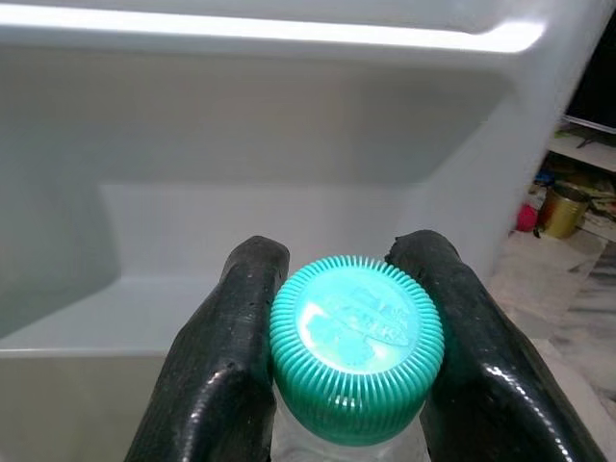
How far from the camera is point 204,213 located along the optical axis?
0.897ft

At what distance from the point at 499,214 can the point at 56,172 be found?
0.269m

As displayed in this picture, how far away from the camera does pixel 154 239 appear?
0.284 m

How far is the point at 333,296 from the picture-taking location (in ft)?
0.229

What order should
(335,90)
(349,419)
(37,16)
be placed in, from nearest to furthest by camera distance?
(349,419)
(37,16)
(335,90)

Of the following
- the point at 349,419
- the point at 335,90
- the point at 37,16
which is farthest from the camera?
the point at 335,90

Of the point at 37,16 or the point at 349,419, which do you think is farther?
the point at 37,16

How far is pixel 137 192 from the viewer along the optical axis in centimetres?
26.1

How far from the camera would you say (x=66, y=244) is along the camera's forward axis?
0.923 ft

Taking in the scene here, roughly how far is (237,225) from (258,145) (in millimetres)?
66

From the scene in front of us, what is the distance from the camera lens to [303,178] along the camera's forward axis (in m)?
0.260

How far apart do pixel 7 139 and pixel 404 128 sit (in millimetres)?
240

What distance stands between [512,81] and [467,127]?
38 mm

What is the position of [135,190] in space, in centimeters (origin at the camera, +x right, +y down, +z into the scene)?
(-11.6, -2.5, 26.0)

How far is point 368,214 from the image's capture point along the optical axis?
10.92 inches

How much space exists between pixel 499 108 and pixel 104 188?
0.242 m

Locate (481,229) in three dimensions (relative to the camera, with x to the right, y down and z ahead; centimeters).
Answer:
(9.8, 0.1, 21.4)

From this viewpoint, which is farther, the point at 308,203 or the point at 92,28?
the point at 308,203

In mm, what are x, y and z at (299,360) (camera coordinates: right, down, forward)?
(-1, 22, 63)

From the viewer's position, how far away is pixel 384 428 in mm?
62

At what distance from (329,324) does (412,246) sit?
0.032 meters

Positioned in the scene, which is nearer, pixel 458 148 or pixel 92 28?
pixel 92 28

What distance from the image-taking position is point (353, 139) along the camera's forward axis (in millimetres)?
242
